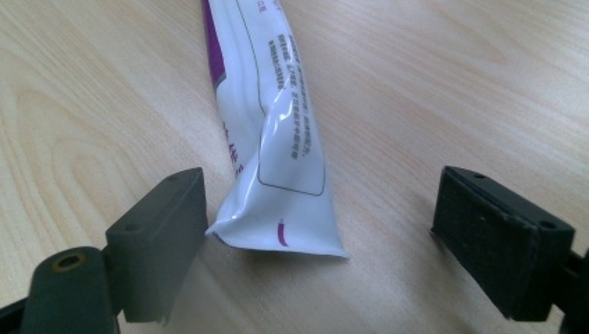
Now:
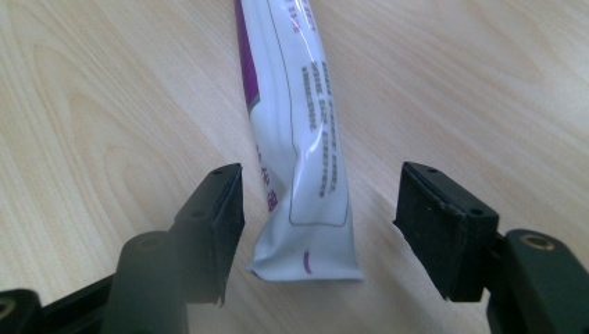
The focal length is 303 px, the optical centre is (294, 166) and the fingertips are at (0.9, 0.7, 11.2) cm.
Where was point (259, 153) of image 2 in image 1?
[225, 130]
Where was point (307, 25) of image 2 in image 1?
[273, 5]
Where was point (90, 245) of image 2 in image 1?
[23, 246]
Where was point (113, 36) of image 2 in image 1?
[73, 36]
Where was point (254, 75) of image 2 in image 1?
[220, 55]
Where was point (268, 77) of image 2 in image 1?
[234, 54]
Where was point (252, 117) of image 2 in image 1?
[217, 95]
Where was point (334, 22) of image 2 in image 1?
[300, 19]
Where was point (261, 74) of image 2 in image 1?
[227, 53]
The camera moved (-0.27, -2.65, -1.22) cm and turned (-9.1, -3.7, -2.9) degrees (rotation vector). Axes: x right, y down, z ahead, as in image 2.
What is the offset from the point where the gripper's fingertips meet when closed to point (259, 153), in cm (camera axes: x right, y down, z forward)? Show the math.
In image 1: (225, 130)
Lens distortion: small
Without the rotation = (225, 130) rotated by (9.1, 3.7, 2.9) degrees = (247, 78)
Shift in y = 78 - 153 = -75 px
Pixels from centre = 78 - 166 = -88 px
Depth = (focal length * move down - pixels from centre * move ahead) / shift = (303 * (-2.65) - (-88) * (-1.22)) / (-75) = (-802.95 - 107.36) / (-75) = -910.31 / (-75) = 12.1 cm
Right of the camera = (x - centre x) * depth / focal length = (259 - 294) * 12.1 / 303 = -1.4 cm
Down from the camera = (y - centre y) * depth / focal length = (153 - 166) * 12.1 / 303 = -0.5 cm
From the fingertips = (right, down, depth) - fingertips = (-1.4, -0.5, 12.1) - (0.9, 0.7, 11.2) = (-2.3, -1.2, 0.9) cm
Is that point where the fingertips would close? maybe
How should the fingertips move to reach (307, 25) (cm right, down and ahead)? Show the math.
In image 1: (273, 5)
Lens distortion: small
Without the rotation = (273, 5) rotated by (9.1, 3.7, 2.9) degrees = (302, -63)
Shift in y = -63 - 25 = -88 px
Pixels from centre = -63 - 166 = -229 px
Depth = (focal length * move down - pixels from centre * move ahead) / shift = (303 * (-2.65) - (-229) * (-1.22)) / (-88) = (-802.95 - 279.38) / (-88) = -1082.33 / (-88) = 12.3 cm
Right of the camera = (x - centre x) * depth / focal length = (307 - 294) * 12.3 / 303 = 0.5 cm
Down from the camera = (y - centre y) * depth / focal length = (25 - 166) * 12.3 / 303 = -5.7 cm
From the fingertips = (right, down, depth) - fingertips = (0.5, -5.7, 12.3) - (0.9, 0.7, 11.2) = (-0.4, -6.4, 1.1) cm
Is that point where the fingertips would close? no
